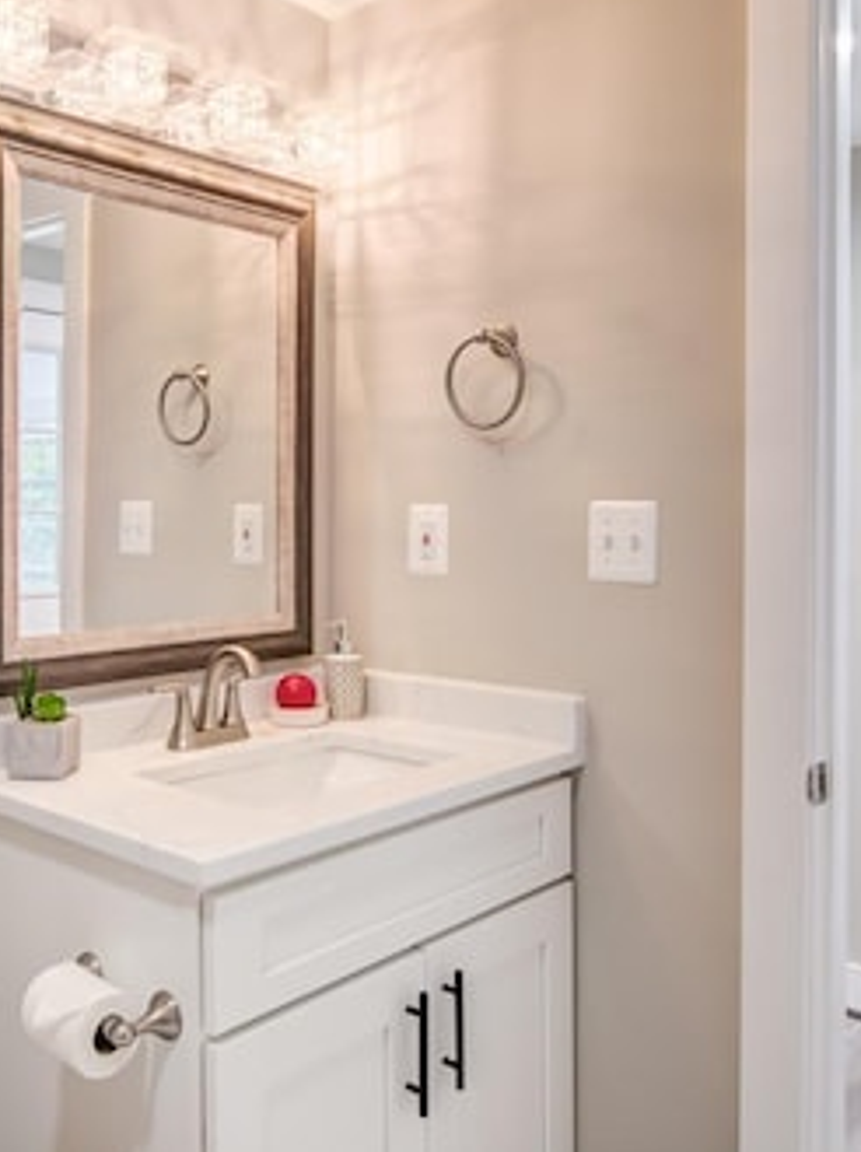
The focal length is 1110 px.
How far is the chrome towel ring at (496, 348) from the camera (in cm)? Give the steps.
Edges: (486, 326), (485, 435)
Physical size ≈ 19.0 cm
Size in the image = √((486 − 485)² + (435 − 326)²) = 109 px
Depth = focal length × physical size ÷ size in the image = 1110 × 19.0 ÷ 109 = 193.5 cm
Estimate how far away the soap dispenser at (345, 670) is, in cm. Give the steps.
Edges: (341, 620), (349, 721)
Physical size ≈ 19.0 cm
Size in the image = √((349 − 341)² + (721 − 620)²) = 101 px
Depth = focal length × physical size ÷ size in the image = 1110 × 19.0 ÷ 101 = 208.8 cm
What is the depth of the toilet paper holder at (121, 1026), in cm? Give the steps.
Edges: (75, 958), (179, 1038)
Physical size ≈ 15.2 cm
Size in the image = √((179 − 75)² + (1038 − 958)²) = 131 px
Depth = focal length × physical size ÷ size in the image = 1110 × 15.2 ÷ 131 = 128.8 cm
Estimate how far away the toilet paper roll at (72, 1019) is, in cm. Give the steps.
Edges: (30, 979), (130, 1061)
Physical size ≈ 14.9 cm
Size in the image = √((130 − 30)² + (1061 − 979)²) = 129 px
Depth = focal length × physical size ÷ size in the image = 1110 × 14.9 ÷ 129 = 128.2 cm
